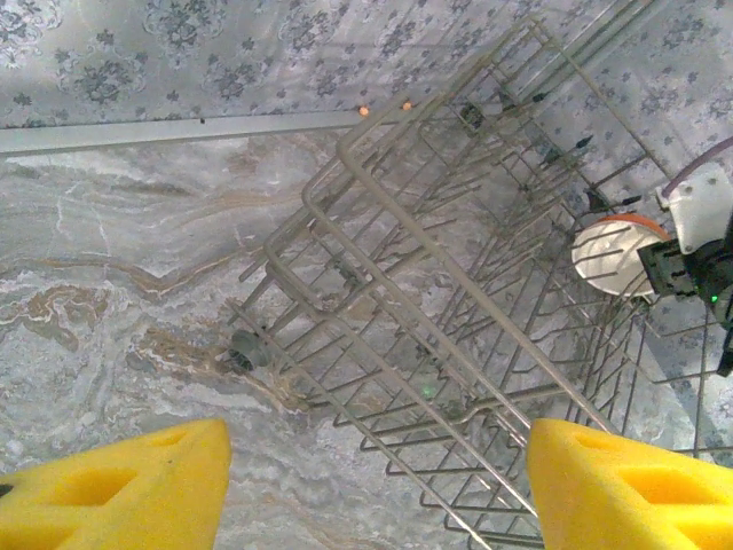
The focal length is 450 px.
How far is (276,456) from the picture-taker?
1.166 ft

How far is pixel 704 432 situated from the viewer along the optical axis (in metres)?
0.711

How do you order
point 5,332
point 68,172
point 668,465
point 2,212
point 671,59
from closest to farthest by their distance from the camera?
point 668,465 < point 5,332 < point 2,212 < point 68,172 < point 671,59

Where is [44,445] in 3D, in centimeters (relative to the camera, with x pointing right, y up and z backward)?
(-21.2, -11.0, -28.8)

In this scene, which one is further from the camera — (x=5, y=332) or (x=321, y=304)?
(x=321, y=304)

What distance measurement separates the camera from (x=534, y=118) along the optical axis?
2.615ft

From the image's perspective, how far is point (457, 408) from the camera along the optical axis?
45.9cm

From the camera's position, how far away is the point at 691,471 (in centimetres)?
6.7

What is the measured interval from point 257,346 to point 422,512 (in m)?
0.212

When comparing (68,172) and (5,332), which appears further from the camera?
(68,172)

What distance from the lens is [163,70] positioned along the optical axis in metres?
0.386

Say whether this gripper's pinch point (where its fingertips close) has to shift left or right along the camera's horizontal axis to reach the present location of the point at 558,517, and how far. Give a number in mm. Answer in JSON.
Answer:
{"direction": "right", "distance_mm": 32}

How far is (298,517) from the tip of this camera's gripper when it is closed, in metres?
0.301

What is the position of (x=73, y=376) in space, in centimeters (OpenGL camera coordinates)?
(-20.8, -7.0, -31.0)

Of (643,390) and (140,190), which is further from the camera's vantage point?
(643,390)

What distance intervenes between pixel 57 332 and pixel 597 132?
771mm

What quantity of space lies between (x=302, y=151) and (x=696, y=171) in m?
0.406

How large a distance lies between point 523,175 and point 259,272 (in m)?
0.463

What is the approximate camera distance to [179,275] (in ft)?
1.223

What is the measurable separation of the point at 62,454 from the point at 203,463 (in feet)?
0.929

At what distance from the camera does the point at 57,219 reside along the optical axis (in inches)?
13.53

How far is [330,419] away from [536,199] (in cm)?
46.1

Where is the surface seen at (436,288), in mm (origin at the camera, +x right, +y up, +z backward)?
(73, -14, -509)

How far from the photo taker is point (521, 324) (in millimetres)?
556

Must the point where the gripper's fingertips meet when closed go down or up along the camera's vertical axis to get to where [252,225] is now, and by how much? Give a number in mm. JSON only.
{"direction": "up", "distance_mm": 83}

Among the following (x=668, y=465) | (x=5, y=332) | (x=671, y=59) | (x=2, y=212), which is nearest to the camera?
(x=668, y=465)

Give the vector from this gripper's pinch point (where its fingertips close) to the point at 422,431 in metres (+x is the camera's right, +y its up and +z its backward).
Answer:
(0.046, -0.114, -0.335)
